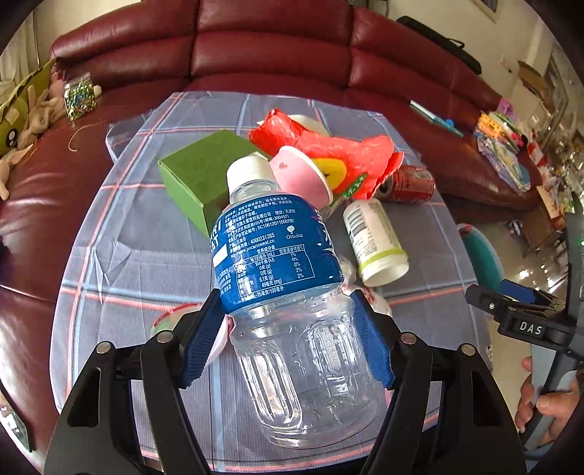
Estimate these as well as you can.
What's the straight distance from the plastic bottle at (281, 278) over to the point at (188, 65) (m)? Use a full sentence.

The direct distance between the plastic bottle at (281, 278) and the point at (188, 65) works out to 1.040 m.

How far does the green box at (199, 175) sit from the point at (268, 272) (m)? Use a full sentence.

Between the point at (268, 272) and the green box at (199, 175), the distance is 0.151 m.

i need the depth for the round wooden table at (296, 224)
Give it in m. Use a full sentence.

I don't see the round wooden table anywhere in the frame.

